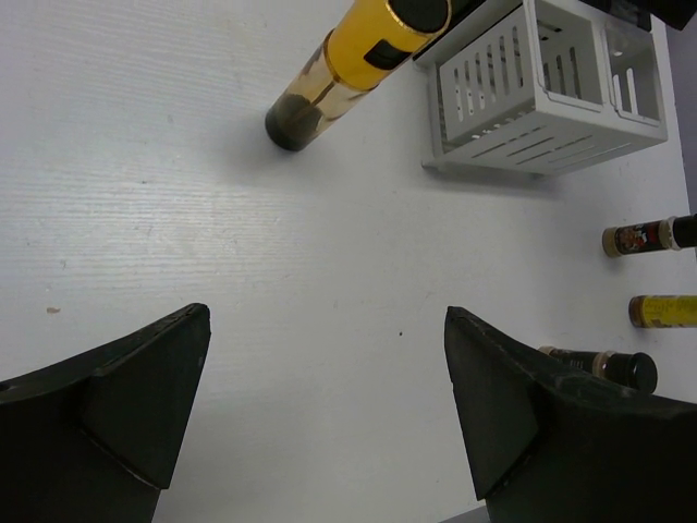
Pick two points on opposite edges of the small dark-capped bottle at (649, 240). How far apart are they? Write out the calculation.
Physical span ≈ 3.4 cm
Edges: (648, 223), (651, 251)
Span in pixels = sqrt((651 - 648)^2 + (251 - 223)^2) = 28 px
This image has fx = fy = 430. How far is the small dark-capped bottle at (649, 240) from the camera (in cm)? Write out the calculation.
Distance from the camera = focal length * physical span / span in pixels = 430 * 3.4 / 28 = 52.2 cm
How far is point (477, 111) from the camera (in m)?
0.36
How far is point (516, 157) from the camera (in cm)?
40.8
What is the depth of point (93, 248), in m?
0.28
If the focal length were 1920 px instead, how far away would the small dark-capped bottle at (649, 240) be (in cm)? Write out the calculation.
Distance from the camera = focal length * physical span / span in pixels = 1920 * 3.4 / 28 = 233.1 cm
